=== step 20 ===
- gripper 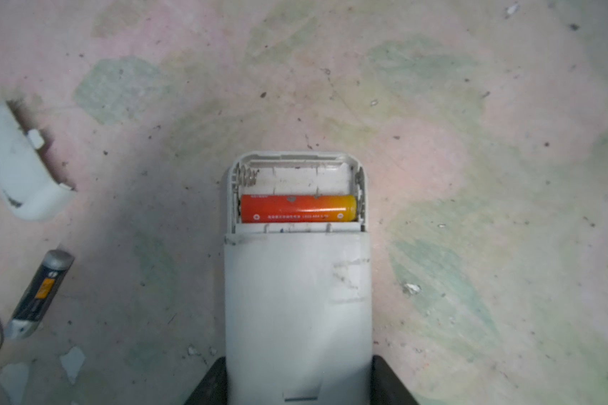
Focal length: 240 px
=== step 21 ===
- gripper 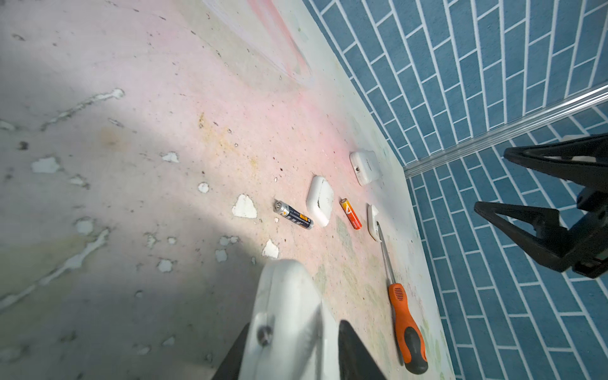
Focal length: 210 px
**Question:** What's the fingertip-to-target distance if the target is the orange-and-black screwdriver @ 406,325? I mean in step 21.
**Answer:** About 26.2 centimeters.

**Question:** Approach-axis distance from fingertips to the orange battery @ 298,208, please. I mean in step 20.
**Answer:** 2.4 centimeters or so.

